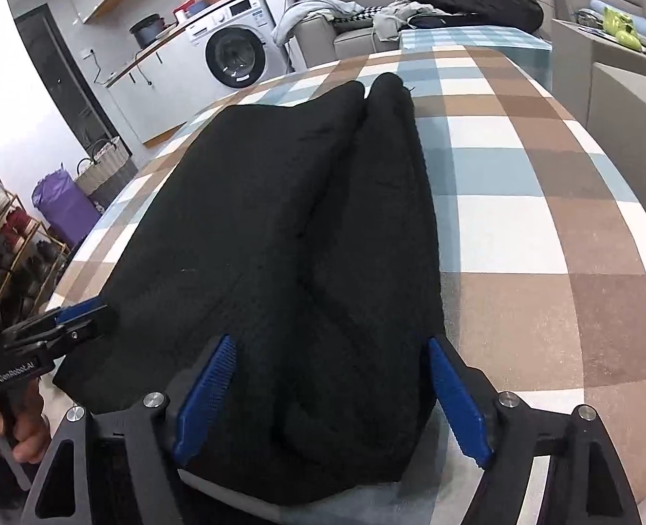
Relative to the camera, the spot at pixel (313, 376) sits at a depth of 12 centimeters.
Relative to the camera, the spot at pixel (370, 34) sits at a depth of 135 centimeters.
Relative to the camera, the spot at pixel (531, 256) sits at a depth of 14 centimeters.
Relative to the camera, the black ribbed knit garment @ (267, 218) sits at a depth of 18 centimeters.
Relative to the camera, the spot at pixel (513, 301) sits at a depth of 13 centimeters.
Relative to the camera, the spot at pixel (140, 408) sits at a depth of 6 centimeters.
